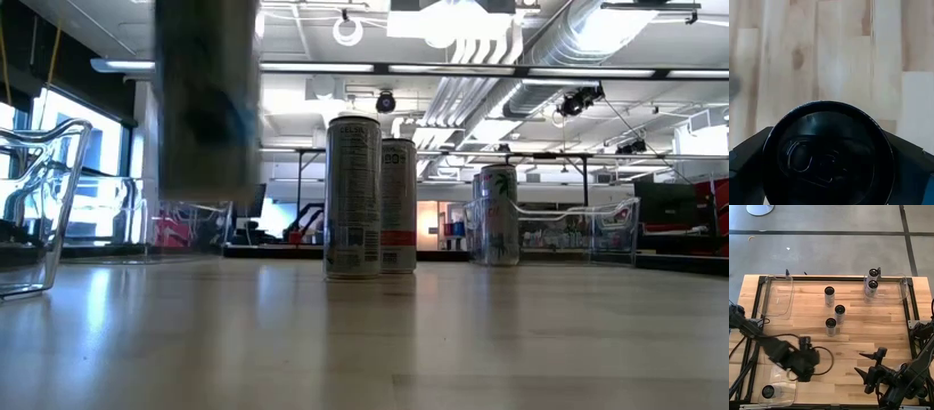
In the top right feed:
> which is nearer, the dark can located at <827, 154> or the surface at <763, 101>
I'd say the dark can located at <827, 154>.
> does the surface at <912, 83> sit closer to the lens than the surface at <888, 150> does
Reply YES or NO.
NO
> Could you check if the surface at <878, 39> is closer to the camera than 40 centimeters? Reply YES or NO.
YES
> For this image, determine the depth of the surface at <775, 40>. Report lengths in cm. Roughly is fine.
About 30 centimeters.
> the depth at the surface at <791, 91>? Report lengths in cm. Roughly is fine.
Close to 29 centimeters.
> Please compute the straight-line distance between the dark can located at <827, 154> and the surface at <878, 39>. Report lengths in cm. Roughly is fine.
I get 26 centimeters.
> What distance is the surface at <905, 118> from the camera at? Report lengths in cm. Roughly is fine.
Somewhere near 28 centimeters.
